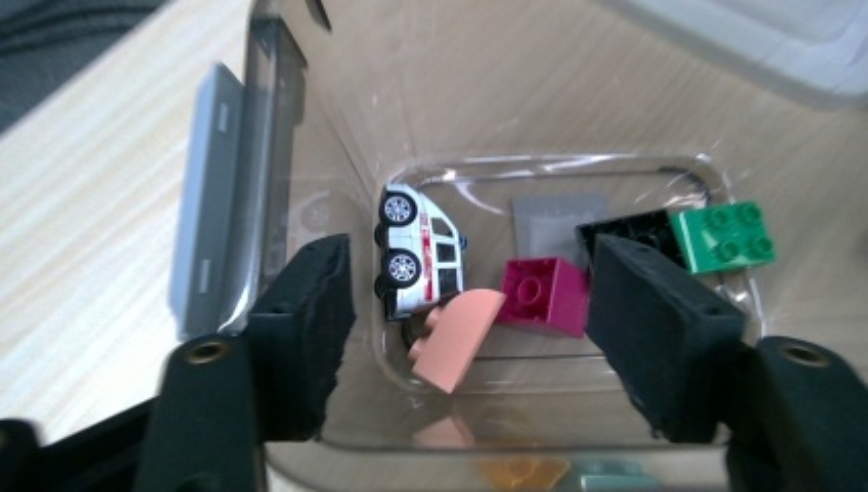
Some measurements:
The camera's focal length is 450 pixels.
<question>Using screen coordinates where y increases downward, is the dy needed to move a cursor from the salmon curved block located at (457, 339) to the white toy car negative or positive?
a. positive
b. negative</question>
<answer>b</answer>
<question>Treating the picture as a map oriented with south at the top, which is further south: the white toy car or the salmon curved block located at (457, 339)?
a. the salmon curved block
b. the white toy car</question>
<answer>b</answer>
